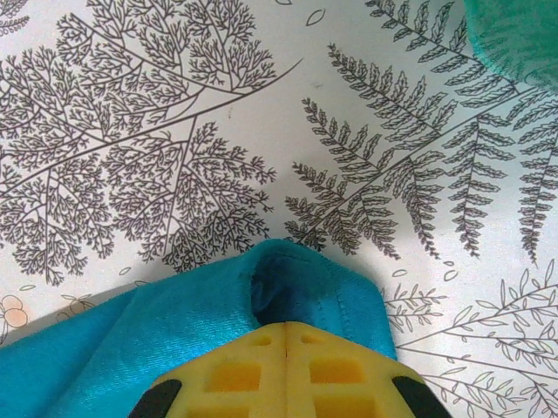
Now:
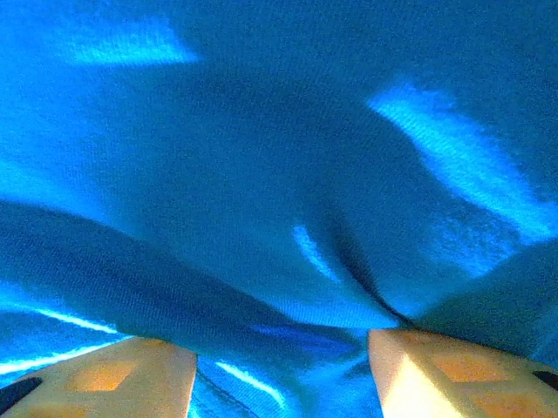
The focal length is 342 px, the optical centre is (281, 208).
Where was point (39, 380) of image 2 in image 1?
on the gripper
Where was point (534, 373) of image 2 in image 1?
on the gripper
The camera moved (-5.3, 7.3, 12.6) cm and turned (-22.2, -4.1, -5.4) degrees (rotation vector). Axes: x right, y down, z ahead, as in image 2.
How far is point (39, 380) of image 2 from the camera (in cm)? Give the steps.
In image 1: it moves with the camera, so can't triangulate
Estimated depth ≈ 6.3 cm
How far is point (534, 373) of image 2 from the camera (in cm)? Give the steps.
In image 1: it moves with the camera, so can't triangulate
Estimated depth ≈ 6.2 cm
